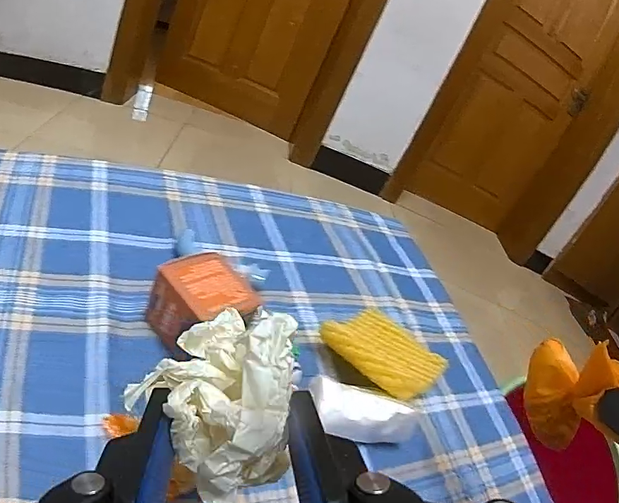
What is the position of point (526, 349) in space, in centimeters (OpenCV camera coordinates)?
(92.0, 37.9, 162.0)

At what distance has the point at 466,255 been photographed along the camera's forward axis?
6.558ft

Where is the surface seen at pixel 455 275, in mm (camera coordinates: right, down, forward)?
(627, 92, 1785)

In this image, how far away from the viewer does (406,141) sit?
1.887 m

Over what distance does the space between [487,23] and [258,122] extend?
1185mm

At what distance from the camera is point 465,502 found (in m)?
0.249

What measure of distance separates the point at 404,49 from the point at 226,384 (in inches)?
70.75

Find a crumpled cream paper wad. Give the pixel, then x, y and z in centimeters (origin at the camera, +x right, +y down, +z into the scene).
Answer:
[234, 408], at (-1.7, 3.7, 9.6)

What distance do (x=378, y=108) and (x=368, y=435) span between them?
1.723 m

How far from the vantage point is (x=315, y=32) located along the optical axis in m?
1.787

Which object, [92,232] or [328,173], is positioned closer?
[92,232]

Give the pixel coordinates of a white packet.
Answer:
(363, 416)

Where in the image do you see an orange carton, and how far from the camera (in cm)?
(204, 293), 23.4 cm

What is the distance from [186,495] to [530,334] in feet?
6.201

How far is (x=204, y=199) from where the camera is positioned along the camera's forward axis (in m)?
0.387

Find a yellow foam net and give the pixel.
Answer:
[383, 353]

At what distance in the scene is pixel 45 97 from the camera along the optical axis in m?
1.544

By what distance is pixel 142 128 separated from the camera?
5.362 ft

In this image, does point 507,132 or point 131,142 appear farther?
point 507,132

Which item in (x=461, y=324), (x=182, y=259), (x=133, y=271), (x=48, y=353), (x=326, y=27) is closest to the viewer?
(x=48, y=353)

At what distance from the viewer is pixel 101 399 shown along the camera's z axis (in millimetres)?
202
